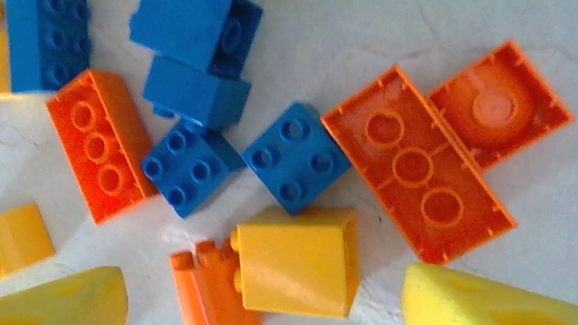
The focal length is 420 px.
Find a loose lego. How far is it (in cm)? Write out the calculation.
Location: (91, 144)
Edge pixels: (77, 76), (132, 205)
Size in pixels = sqrt((132 - 77)^2 + (205 - 76)^2) = 140 px
Real size ≈ 6.3 cm
Distance = focal length * real size / size in pixels = 420 * 6.3 / 140 = 18.9 cm
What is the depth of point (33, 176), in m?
0.231
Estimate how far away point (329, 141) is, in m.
0.151
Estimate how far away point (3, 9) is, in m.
0.234
